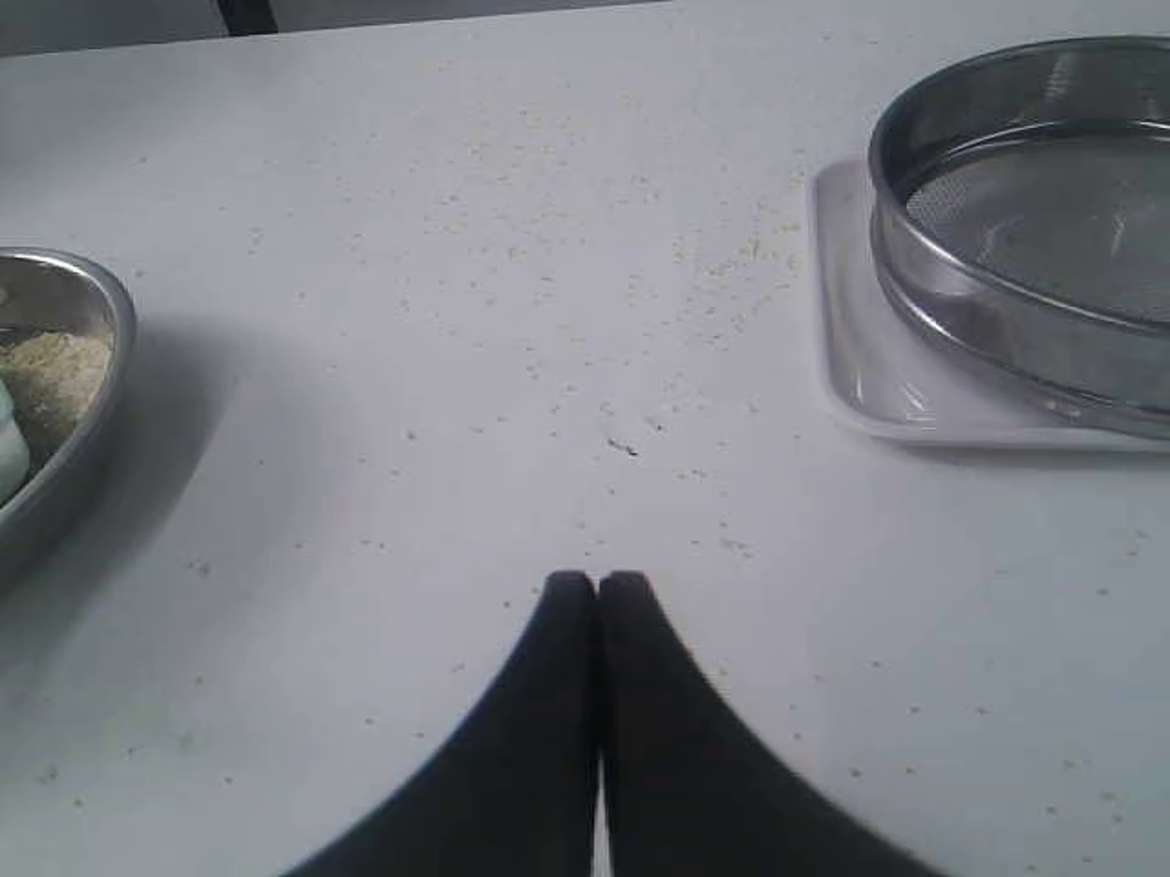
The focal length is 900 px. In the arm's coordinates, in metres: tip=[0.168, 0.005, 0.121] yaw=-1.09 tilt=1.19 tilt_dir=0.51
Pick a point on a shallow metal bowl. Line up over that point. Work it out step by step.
Shallow metal bowl: at (55, 291)
Spot straight below the gripper: below the image
Error right in the image ≈ -0.237 m
Error up in the image ≈ 0.255 m
Image right, in the arm's axes = (cos(yaw), sin(yaw)) = (cos(-1.09), sin(-1.09)) = (0.462, -0.887)
Image up, in the arm's axes = (-sin(yaw), cos(yaw)) = (0.887, 0.462)
Move = error right × image right + error up × image up = -0.237 × (0.462, -0.887) + 0.255 × (0.887, 0.462) = (0.117, 0.328) m
Target = tip + move = (0.168, 0.005) + (0.117, 0.328) = (0.285, 0.333) m
Length of the move = √(0.117² + 0.328²) = 0.348 m
Lined up before the move (within 0.02 m)? 0.348 ≥ 0.02, so no
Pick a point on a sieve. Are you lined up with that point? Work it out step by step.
Sieve: at (1021, 163)
Spot straight below the gripper: below the image
Error right in the image ≈ 0.190 m
Error up in the image ≈ 0.309 m
Image right, in the arm's axes = (cos(yaw), sin(yaw)) = (cos(-1.09), sin(-1.09)) = (0.462, -0.887)
Image up, in the arm's axes = (-sin(yaw), cos(yaw)) = (0.887, 0.462)
Move = error right × image right + error up × image up = 0.190 × (0.462, -0.887) + 0.309 × (0.887, 0.462) = (0.362, -0.026) m
Target = tip + move = (0.168, 0.005) + (0.362, -0.026) = (0.530, -0.021) m
Length of the move = √(0.362² + (-0.026)²) = 0.363 m
Lined up (within 0.02 m)? 0.363 ≥ 0.02, so no
